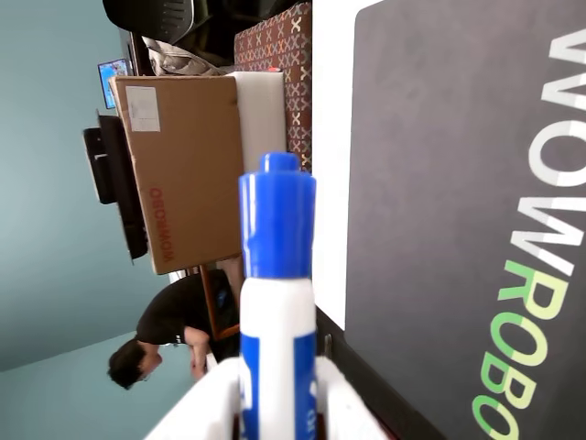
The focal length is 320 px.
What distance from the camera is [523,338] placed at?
0.747 ft

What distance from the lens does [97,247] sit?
286.5 centimetres

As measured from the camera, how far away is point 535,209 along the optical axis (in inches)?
8.17

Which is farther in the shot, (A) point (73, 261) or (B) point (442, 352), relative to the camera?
(A) point (73, 261)

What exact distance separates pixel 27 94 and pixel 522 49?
3149mm

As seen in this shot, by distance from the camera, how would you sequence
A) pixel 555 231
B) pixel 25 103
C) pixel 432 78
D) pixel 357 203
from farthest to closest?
pixel 25 103
pixel 357 203
pixel 432 78
pixel 555 231

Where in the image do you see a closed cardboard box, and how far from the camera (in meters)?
(179, 164), 0.622 meters

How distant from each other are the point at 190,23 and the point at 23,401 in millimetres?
3198

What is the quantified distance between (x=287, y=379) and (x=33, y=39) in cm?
322.0

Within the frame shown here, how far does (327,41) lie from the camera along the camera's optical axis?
361 millimetres

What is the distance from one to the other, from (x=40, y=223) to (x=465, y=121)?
3245 mm

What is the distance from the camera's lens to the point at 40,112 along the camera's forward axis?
7.951 feet

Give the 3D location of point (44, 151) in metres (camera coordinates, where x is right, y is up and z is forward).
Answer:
(-1.945, 0.573, 2.500)

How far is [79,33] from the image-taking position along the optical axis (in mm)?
2383

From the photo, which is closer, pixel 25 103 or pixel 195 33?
pixel 195 33

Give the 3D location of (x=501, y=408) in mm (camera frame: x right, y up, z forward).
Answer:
(169, -148, 254)

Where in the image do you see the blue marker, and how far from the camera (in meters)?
(275,348), 0.067 meters

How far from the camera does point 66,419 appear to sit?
2417mm

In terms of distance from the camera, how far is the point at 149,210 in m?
0.629
